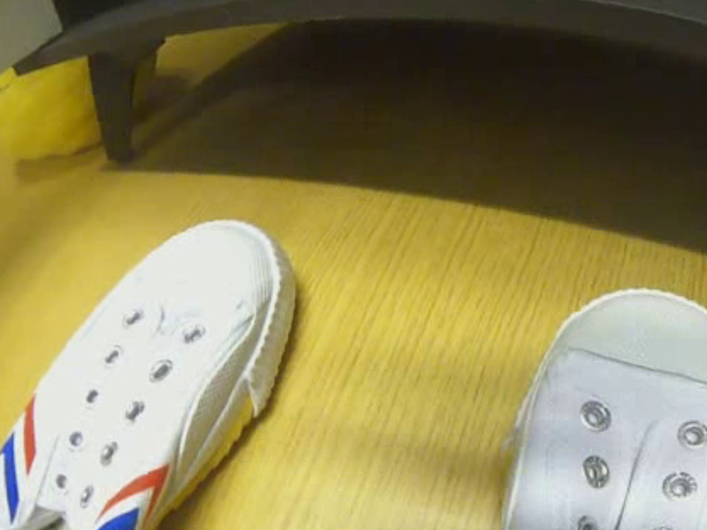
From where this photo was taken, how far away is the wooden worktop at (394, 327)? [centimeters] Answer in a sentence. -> The camera sees the wooden worktop at (394, 327) at a depth of 20.1 centimeters.
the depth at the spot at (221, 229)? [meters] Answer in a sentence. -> In this image, the depth of the spot at (221, 229) is roughly 0.215 meters.
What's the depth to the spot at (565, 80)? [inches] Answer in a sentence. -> The camera is separated from the spot at (565, 80) by 12.0 inches.
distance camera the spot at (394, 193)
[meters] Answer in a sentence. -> Measured from the camera, the spot at (394, 193) is 0.252 meters away.
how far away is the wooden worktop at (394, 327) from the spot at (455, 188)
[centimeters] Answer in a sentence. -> The 3D distance between the spot at (455, 188) and the wooden worktop at (394, 327) comes to 8.6 centimeters.
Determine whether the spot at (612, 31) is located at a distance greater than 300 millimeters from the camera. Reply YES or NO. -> NO
